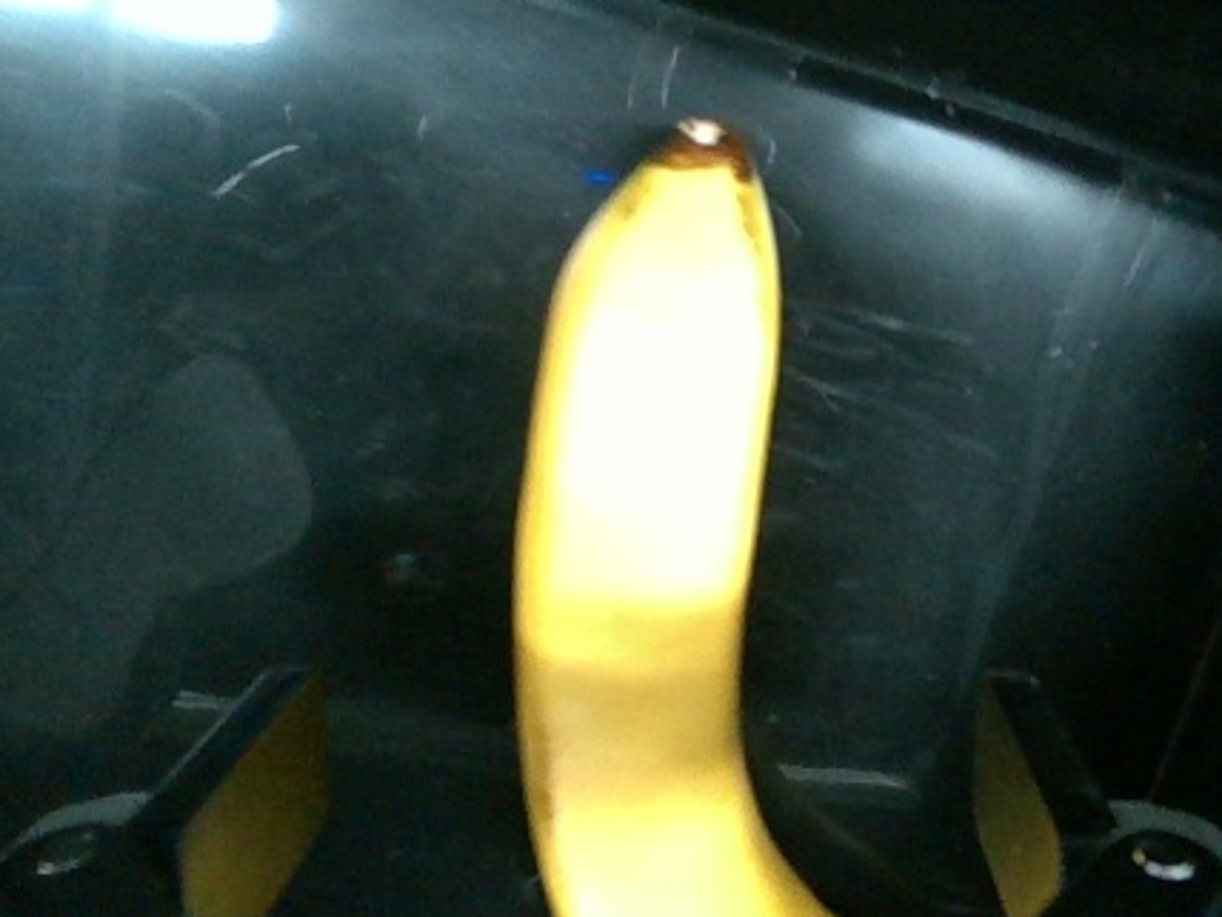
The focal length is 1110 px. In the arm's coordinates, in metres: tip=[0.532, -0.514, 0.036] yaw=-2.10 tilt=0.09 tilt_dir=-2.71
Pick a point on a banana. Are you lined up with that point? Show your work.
Banana: at (669, 881)
Going straight down, the gripper lands at: (650, 730)
Offset right in the image: about 0.002 m
Offset up in the image: about -0.025 m
Image right, in the arm's axes = (cos(yaw), sin(yaw)) = (cos(-2.10), sin(-2.10)) = (-0.505, -0.863)
Image up, in the arm's axes = (-sin(yaw), cos(yaw)) = (0.863, -0.505)
Move = offset right * image right + offset up * image up = 0.002 * (-0.505, -0.863) + (-0.025) * (0.863, -0.505) = (-0.023, 0.011) m
Target = tip + move = (0.532, -0.514) + (-0.023, 0.011) = (0.509, -0.503) m
Distance to move = sqrt((-0.023)^2 + 0.011^2) = 0.025 m
Lined up (within 0.02 m)? 0.025 >= 0.02, so no
